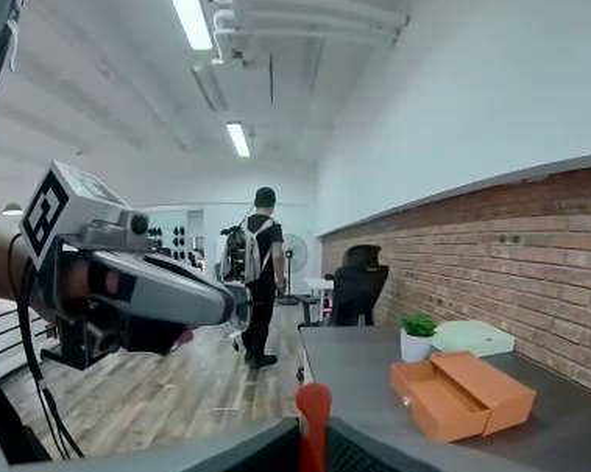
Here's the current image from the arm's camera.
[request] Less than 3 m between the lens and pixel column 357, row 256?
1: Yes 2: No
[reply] 1
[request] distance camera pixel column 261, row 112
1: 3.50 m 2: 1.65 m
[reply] 1
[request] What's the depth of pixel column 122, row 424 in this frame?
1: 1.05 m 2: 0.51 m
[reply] 1
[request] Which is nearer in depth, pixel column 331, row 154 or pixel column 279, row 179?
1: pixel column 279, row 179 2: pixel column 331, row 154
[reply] 2
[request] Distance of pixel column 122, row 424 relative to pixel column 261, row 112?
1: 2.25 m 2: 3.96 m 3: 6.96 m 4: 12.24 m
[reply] 2
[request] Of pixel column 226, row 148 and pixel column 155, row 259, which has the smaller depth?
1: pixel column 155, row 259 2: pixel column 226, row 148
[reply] 1
